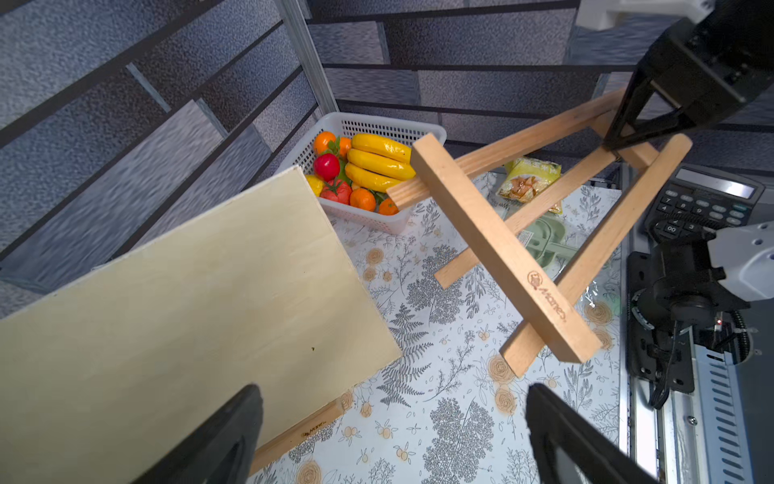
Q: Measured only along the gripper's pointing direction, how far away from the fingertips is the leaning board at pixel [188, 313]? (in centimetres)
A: 16.4 cm
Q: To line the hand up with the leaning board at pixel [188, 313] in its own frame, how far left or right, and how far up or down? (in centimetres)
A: Left by 21.6 cm, down by 10.9 cm
